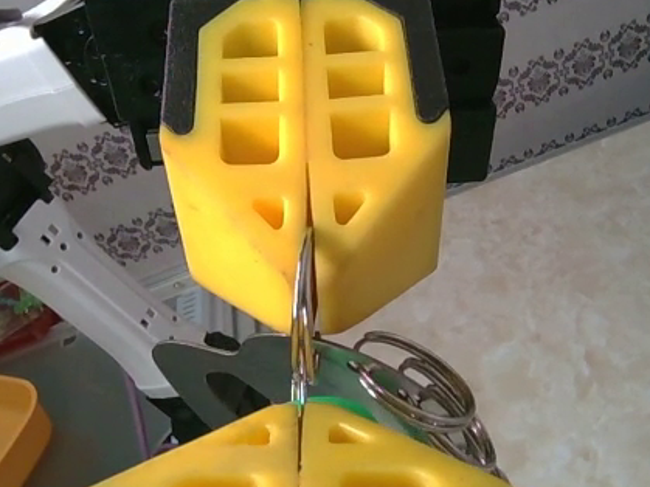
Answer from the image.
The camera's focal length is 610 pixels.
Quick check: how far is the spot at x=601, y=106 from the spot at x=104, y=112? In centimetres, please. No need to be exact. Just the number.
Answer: 74
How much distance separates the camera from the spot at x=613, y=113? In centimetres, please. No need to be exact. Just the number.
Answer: 85
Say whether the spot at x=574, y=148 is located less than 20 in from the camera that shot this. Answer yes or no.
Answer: no
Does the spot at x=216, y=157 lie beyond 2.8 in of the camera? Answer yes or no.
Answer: yes
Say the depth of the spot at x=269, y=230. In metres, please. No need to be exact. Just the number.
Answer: 0.10
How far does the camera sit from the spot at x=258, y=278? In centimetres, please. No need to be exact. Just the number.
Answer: 10
